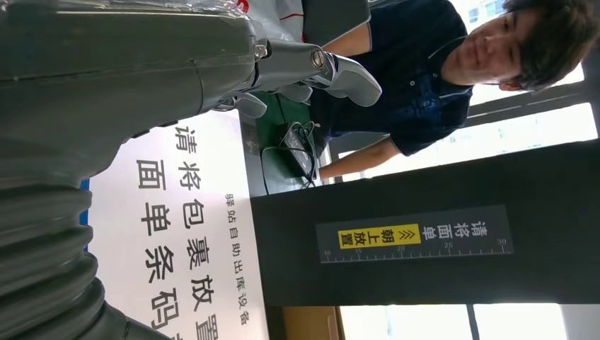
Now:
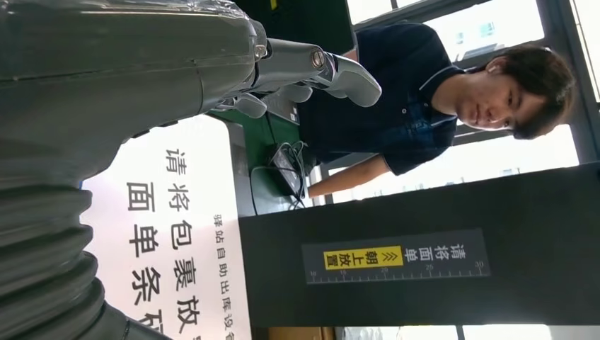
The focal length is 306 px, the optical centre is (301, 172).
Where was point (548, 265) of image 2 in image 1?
[577, 242]
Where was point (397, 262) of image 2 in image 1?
[415, 240]
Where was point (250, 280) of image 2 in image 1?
[263, 260]
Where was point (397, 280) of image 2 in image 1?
[414, 259]
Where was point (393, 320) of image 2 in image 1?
[409, 299]
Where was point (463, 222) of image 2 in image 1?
[485, 198]
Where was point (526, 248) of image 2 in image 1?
[553, 224]
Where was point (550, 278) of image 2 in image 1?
[579, 255]
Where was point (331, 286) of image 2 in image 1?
[346, 265]
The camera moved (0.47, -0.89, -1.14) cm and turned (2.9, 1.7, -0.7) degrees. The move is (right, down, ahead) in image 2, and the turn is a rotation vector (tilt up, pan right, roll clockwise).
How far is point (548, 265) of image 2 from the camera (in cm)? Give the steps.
Same point in image 1: (577, 242)
Lens distortion: small
Corrected for the turn = (577, 242) rotated by (-2.9, -1.7, 0.7) degrees = (563, 260)
Parallax in x = 563 - 548 = 15 px
Pixels from centre = 563 - 301 = 262 px
Depth = (focal length × move right - pixels from centre × move ahead) / parallax = (306 × 0.47 - 262 × (-1.14)) / 15 = (143.82 - (-298.68)) / 15 = 442.5 / 15 = 29.5 cm
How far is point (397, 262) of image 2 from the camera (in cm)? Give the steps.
Same point in image 1: (415, 240)
Lens distortion: small
Corrected for the turn = (415, 240) rotated by (-2.9, -1.7, 0.7) degrees = (405, 257)
Parallax in x = 405 - 397 = 8 px, too small to triangulate
Estimated depth ≈ 35.3 cm
